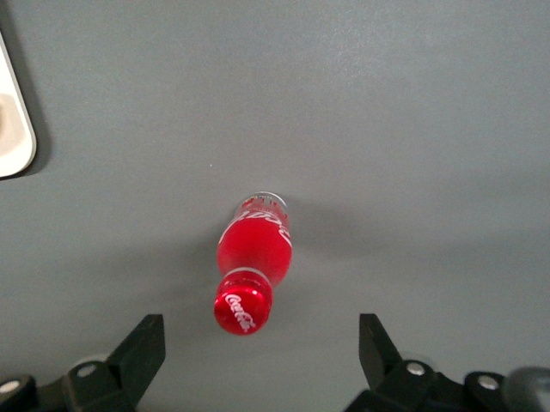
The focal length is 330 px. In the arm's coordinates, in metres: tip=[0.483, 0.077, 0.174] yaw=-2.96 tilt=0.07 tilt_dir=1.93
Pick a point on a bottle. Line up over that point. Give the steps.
Bottle: pixel (254, 251)
Going straight down, the gripper lands at: (258, 320)
Error right in the picture: about -0.003 m
Error up in the picture: about 0.020 m
Picture right, in the arm's axes = (cos(yaw), sin(yaw)) = (cos(-2.96), sin(-2.96)) = (-0.984, -0.181)
Picture up, in the arm's axes = (-sin(yaw), cos(yaw)) = (0.181, -0.984)
Move = error right * picture right + error up * picture up = -0.003 * (-0.984, -0.181) + 0.020 * (0.181, -0.984) = (0.007, -0.019) m
Goal = tip + move = (0.483, 0.077) + (0.007, -0.019) = (0.490, 0.058) m
Length of the move = sqrt(0.007^2 + (-0.019)^2) = 0.02025 m
Already lined up (within 0.02 m)? 0.02025 >= 0.02, so no
